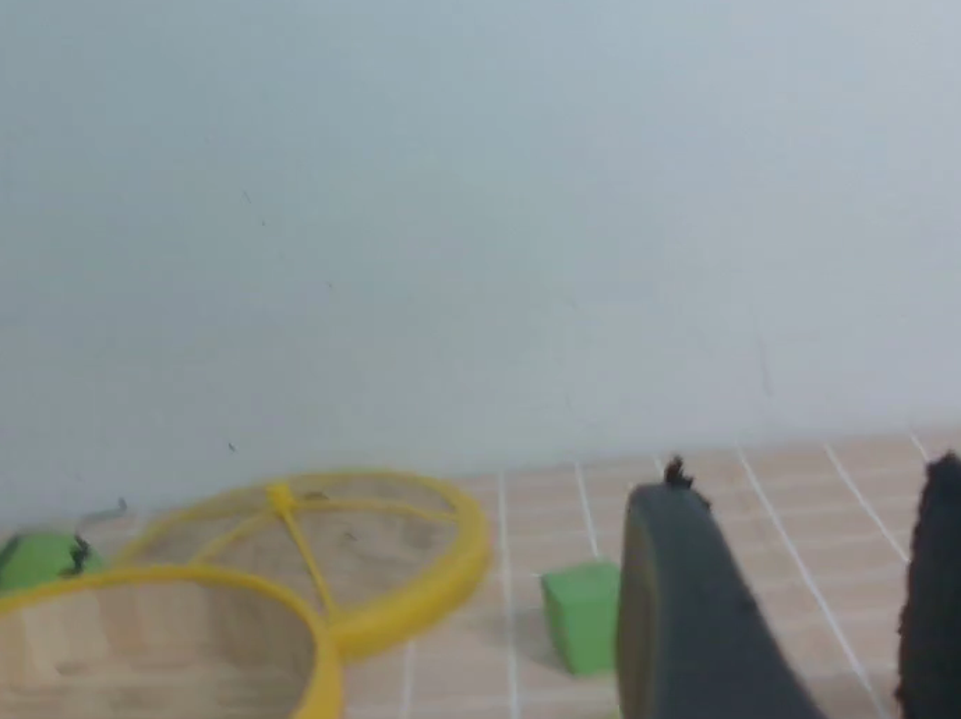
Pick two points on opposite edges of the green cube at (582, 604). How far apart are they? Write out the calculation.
Real size: about 4.7 cm
Opposite edges: (579, 566), (589, 673)
Apparent size = sqrt((589 - 579)^2 + (673 - 566)^2) = 107 px
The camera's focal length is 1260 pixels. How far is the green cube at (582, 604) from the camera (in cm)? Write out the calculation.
Depth = focal length * real size / apparent size = 1260 * 4.7 / 107 = 55.3 cm
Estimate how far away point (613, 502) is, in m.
0.735
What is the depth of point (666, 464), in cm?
77.0
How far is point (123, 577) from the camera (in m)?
0.597
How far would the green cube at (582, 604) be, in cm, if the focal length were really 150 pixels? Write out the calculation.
Depth = focal length * real size / apparent size = 150 * 4.7 / 107 = 6.6 cm
